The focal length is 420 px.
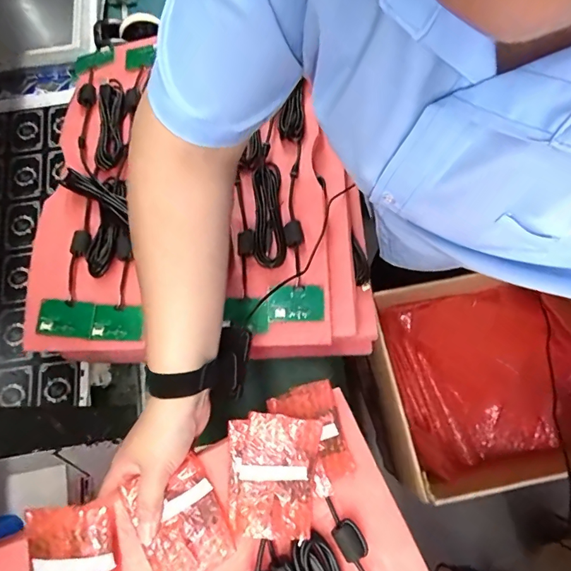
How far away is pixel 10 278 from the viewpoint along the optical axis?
68.1cm

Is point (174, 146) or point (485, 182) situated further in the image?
point (174, 146)

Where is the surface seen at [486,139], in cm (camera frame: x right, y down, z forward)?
(10.7, -7.8, 22.4)

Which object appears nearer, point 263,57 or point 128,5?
point 263,57

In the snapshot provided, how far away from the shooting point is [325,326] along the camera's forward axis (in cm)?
53.0

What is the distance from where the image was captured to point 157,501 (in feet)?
1.173

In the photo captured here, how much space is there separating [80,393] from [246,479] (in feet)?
1.148

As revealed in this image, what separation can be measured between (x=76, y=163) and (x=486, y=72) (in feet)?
2.034

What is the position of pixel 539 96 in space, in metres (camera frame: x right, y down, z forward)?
(0.108, -0.081, 0.179)

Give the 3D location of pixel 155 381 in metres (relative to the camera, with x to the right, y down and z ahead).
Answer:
(-0.115, 0.085, 0.371)

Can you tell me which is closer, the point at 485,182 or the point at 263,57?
the point at 485,182

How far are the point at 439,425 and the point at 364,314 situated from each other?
26.4cm

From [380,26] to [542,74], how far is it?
0.080 m

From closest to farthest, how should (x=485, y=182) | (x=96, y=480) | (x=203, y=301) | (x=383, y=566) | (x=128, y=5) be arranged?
(x=485, y=182) < (x=203, y=301) < (x=383, y=566) < (x=96, y=480) < (x=128, y=5)

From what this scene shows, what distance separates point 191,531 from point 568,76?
411 mm

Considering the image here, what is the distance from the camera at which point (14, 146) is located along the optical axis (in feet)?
2.482

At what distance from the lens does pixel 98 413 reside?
1.725ft

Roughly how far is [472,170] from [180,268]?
8.89 inches

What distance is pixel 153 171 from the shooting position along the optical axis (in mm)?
327

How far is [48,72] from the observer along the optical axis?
808 millimetres

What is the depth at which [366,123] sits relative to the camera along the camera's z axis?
0.258 m

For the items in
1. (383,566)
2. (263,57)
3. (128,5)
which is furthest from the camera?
(128,5)

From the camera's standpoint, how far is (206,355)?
37.7cm
